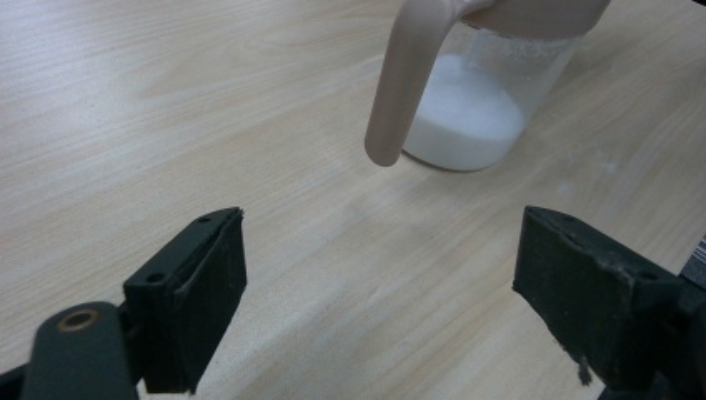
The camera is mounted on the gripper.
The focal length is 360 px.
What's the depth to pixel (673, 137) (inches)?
9.3 inches
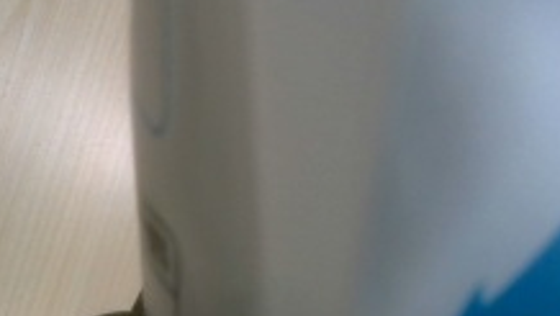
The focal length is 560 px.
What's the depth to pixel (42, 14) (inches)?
8.3 inches
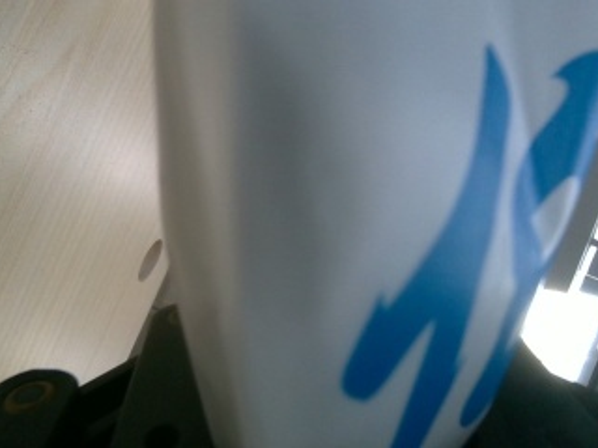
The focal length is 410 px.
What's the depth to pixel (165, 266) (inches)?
18.9 inches
